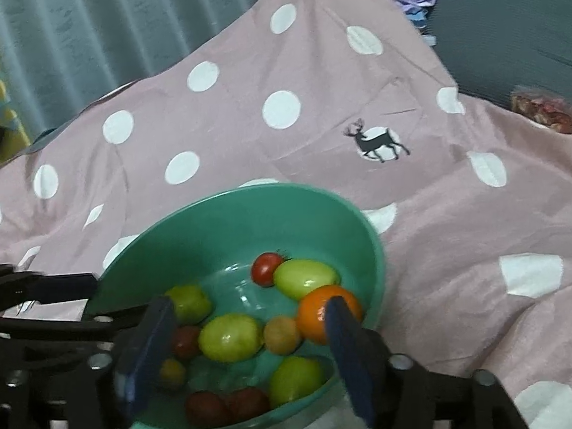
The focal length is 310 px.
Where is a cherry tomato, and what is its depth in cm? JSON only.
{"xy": [268, 261], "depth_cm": 25.5}
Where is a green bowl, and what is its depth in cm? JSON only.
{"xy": [207, 244], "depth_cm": 27.8}
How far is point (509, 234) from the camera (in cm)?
21.8
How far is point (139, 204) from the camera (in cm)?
49.3
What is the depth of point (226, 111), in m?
0.53
